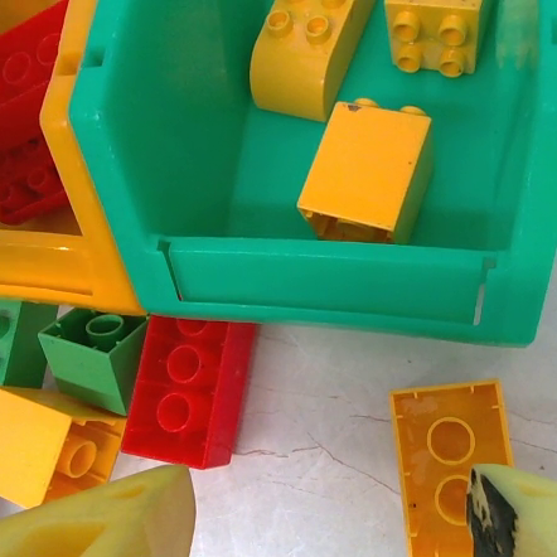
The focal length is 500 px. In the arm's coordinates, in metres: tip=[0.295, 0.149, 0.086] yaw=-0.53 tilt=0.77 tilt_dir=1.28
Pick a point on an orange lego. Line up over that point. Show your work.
Orange lego: at (449, 427)
Going straight down, the gripper lands at: (380, 471)
Offset right in the image: about 0.023 m
Offset up in the image: about 0.014 m
Image right, in the arm's axes = (cos(yaw), sin(yaw)) = (cos(-0.53), sin(-0.53)) = (0.863, -0.506)
Image up, in the arm's axes = (-sin(yaw), cos(yaw)) = (0.506, 0.863)
Move = offset right * image right + offset up * image up = 0.023 * (0.863, -0.506) + 0.014 * (0.506, 0.863) = (0.027, 0.000) m
Goal = tip + move = (0.295, 0.149) + (0.027, 0.000) = (0.322, 0.149) m
Distance to move = sqrt(0.027^2 + 0.000^2) = 0.027 m
Lined up to begin with (within 0.02 m)? 0.027 >= 0.02, so no
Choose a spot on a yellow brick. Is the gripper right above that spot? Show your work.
Yellow brick: at (309, 38)
Going straight down, the gripper lands at: (380, 471)
Offset right in the image: about -0.015 m
Offset up in the image: about 0.152 m
Image right, in the arm's axes = (cos(yaw), sin(yaw)) = (cos(-0.53), sin(-0.53)) = (0.863, -0.506)
Image up, in the arm's axes = (-sin(yaw), cos(yaw)) = (0.506, 0.863)
Move = offset right * image right + offset up * image up = -0.015 * (0.863, -0.506) + 0.152 * (0.506, 0.863) = (0.064, 0.139) m
Goal = tip + move = (0.295, 0.149) + (0.064, 0.139) = (0.359, 0.288) m
Distance to move = sqrt(0.064^2 + 0.139^2) = 0.153 m
Lined up (within 0.02 m)? 0.153 >= 0.02, so no
